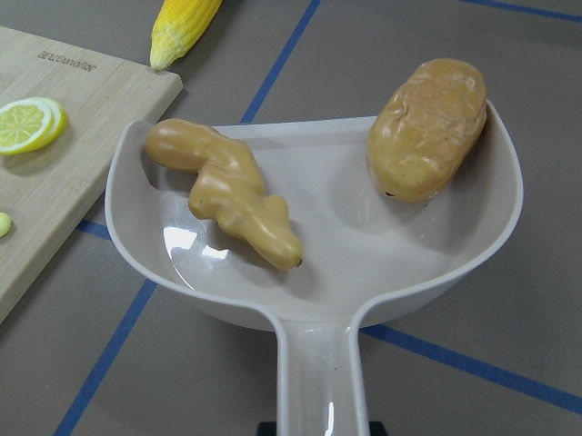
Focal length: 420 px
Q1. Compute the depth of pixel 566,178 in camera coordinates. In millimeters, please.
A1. 338 mm

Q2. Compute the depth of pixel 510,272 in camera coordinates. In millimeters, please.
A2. 300 mm

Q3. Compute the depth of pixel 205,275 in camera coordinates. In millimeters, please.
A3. 242 mm

